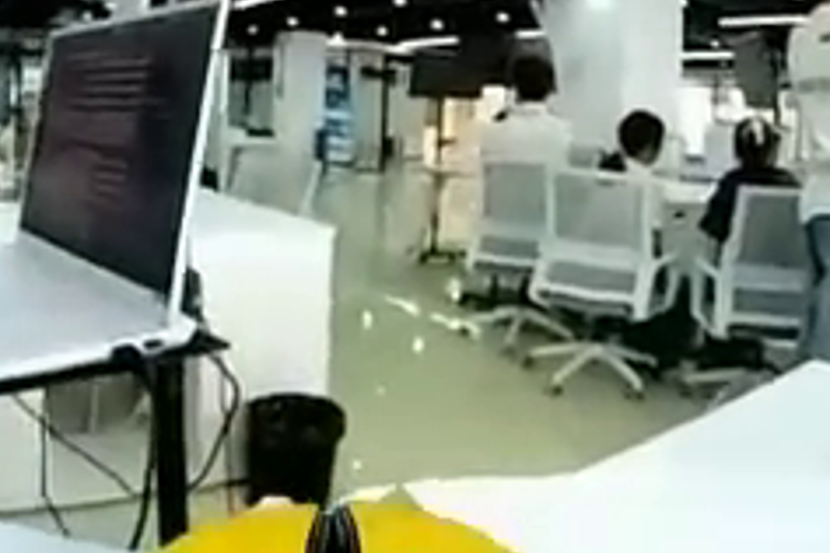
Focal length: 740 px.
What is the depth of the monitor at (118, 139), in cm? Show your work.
True size ≈ 21.8 cm
Opposite edges: (97, 265), (139, 16)
Apparent size = sqrt((139 - 97)^2 + (265 - 16)^2) = 253 px
Depth = focal length * true size / apparent size = 740 * 21.8 / 253 = 63.8 cm
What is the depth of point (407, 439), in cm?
252.7
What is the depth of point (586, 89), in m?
5.68
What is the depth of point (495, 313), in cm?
392.3
